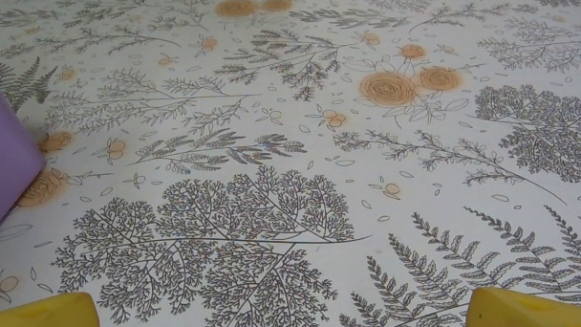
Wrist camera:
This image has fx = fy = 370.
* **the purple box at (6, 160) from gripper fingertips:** 19 cm
